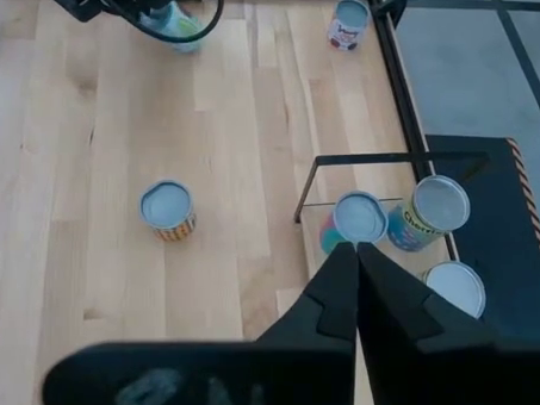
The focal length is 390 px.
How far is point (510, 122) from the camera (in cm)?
183.3
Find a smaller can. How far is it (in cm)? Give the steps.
Location: (355, 222)
Edge pixels: (322, 226), (385, 212)
Apparent span = √((385 − 322)² + (226 − 212)²) = 65 px
True span ≈ 7.6 cm
Distance from the camera = focal length × true span / apparent span = 390 × 7.6 / 65 = 45.6 cm
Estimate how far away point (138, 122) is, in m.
0.576
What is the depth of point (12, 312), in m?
0.454
